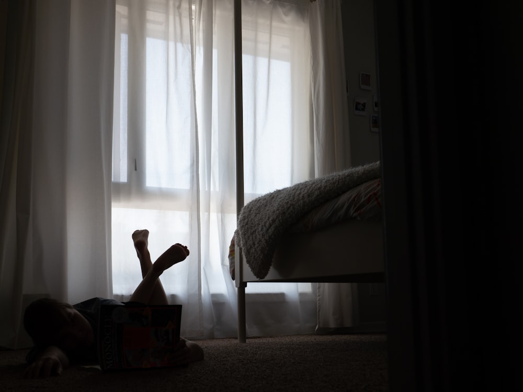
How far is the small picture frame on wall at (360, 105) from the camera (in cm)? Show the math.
Opposite edges: (360, 98), (360, 115)
True size ≈ 10.3 cm
Size in pixels = 115 - 98 = 17 px
Focal length ≈ 510 px
Distance from the camera = focal length * true size / size in pixels = 510 * 10.3 / 17 = 309.0 cm
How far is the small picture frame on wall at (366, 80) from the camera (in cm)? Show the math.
Opposite edges: (365, 72), (365, 90)
True size ≈ 11.0 cm
Size in pixels = 90 - 72 = 18 px
Distance from the camera = focal length * true size / size in pixels = 510 * 11.0 / 18 = 311.7 cm
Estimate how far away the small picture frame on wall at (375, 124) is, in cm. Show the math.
Opposite edges: (374, 114), (374, 132)
True size ≈ 11.0 cm
Size in pixels = 132 - 114 = 18 px
Distance from the camera = focal length * true size / size in pixels = 510 * 11.0 / 18 = 311.7 cm
